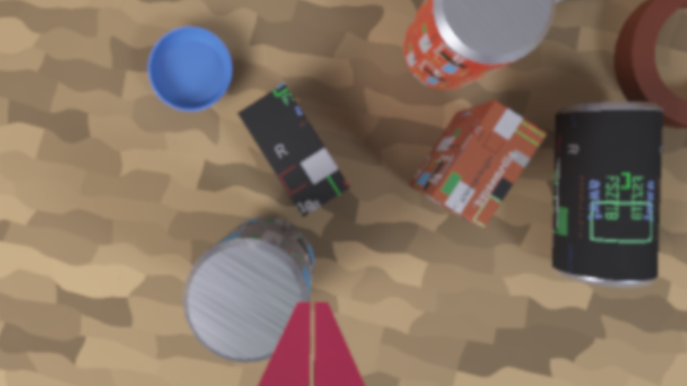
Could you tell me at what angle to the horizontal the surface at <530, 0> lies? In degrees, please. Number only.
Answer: 0
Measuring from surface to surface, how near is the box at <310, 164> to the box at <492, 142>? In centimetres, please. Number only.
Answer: 4.7
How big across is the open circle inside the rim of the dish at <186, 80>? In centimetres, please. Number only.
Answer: 6.0
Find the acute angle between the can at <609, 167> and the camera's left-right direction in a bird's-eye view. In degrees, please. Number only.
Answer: 90
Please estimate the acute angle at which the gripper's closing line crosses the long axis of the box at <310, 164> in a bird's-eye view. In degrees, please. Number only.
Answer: 57
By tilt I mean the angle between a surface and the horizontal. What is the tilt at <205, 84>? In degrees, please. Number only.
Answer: 0
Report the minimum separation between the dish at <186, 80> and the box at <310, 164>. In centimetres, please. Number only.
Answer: 2.1
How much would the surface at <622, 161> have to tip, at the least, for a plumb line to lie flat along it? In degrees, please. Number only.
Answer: 79
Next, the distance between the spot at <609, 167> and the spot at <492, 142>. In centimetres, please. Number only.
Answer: 9.3
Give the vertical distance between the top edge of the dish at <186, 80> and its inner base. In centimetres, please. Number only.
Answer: 1.2
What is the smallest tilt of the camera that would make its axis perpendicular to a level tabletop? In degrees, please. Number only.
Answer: 5
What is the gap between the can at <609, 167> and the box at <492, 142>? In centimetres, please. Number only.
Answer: 3.4
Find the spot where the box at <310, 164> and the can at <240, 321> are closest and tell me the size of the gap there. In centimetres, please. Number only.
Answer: 1.3
